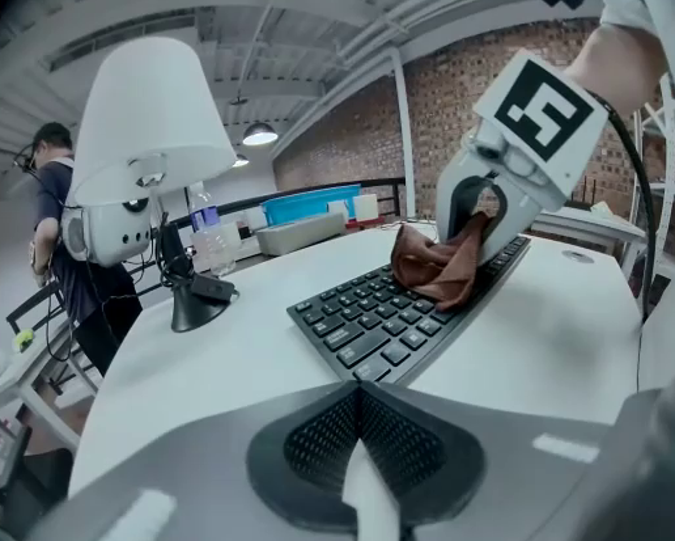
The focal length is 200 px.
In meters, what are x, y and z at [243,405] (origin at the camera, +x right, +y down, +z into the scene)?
(-0.071, 0.097, 0.120)

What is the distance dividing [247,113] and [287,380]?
5.098 metres

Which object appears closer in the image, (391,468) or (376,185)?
(391,468)

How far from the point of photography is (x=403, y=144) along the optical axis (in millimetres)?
2086

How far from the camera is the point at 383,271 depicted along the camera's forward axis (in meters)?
0.239

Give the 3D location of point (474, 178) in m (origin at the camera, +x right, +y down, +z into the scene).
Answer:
(0.128, -0.091, 0.156)

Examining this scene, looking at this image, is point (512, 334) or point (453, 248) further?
point (453, 248)

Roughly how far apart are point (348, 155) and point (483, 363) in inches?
140.10

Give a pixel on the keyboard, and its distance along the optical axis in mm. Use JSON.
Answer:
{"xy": [359, 317], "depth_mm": 165}

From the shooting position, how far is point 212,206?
1.380 feet

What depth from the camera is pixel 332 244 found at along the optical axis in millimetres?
490

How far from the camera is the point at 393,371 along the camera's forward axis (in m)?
0.111

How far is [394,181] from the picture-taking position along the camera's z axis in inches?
86.20

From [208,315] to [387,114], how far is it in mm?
2974

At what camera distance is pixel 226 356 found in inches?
6.81

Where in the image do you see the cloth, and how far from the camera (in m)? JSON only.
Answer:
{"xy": [442, 258], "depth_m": 0.173}

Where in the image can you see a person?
[56, 211]

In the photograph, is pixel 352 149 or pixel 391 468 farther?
pixel 352 149

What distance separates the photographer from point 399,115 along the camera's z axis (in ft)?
6.747

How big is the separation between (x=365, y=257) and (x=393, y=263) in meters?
0.169
